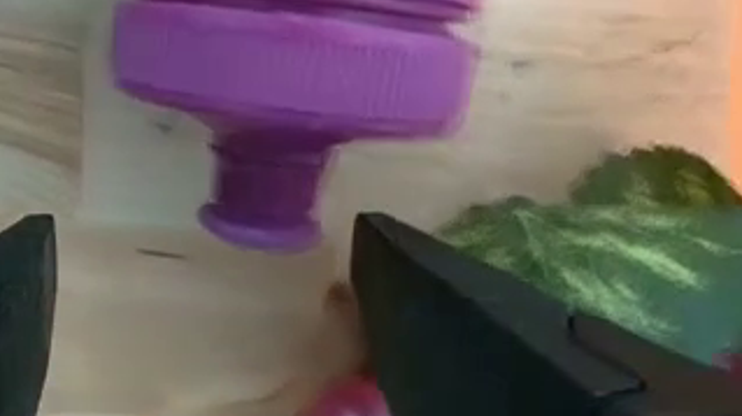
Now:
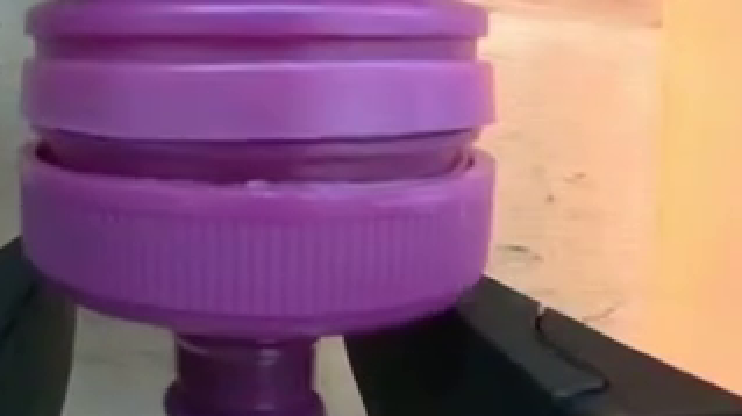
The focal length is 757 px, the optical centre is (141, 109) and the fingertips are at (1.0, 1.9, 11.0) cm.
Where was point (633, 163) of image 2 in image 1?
out of view
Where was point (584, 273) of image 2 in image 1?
[671, 0]
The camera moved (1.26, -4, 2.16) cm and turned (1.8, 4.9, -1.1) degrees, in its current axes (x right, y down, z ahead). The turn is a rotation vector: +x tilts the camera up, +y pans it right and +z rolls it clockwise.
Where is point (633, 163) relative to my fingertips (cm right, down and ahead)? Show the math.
Match in image 1: out of view, so can't triangulate
Depth ~ 11.9 cm
Right of the camera = (x - centre x) * depth / focal length = (633 - 141) * 11.9 / 757 = 7.7 cm
Down from the camera = (y - centre y) * depth / focal length = (163 - 109) * 11.9 / 757 = 0.8 cm
From the fingertips = (right, down, depth) - fingertips = (7.7, 0.8, 11.9) - (1.0, 1.9, 11.0) = (6.7, -1.1, 0.9) cm
Between the fingers? no
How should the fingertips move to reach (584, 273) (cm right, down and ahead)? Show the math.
Match in image 1: (671, 0)
Lens distortion: small
Without the rotation = (671, 0) rotated by (-1.8, -4.9, 1.1) degrees = (580, 38)
Shift in y = 38 - 273 = -235 px
Pixels from centre = 38 - 109 = -71 px
Depth = (focal length * move down - pixels from centre * move ahead) / shift = (757 * (-4) - (-71) * 2.16) / (-235) = (-3028 - (-153.36)) / (-235) = -2874.64 / (-235) = 12.2 cm
Right of the camera = (x - centre x) * depth / focal length = (584 - 141) * 12.2 / 757 = 7.1 cm
Down from the camera = (y - centre y) * depth / focal length = (273 - 109) * 12.2 / 757 = 2.6 cm
From the fingertips = (right, down, depth) - fingertips = (7.1, 2.6, 12.2) - (1.0, 1.9, 11.0) = (6.1, 0.7, 1.2) cm
Between the fingers? no
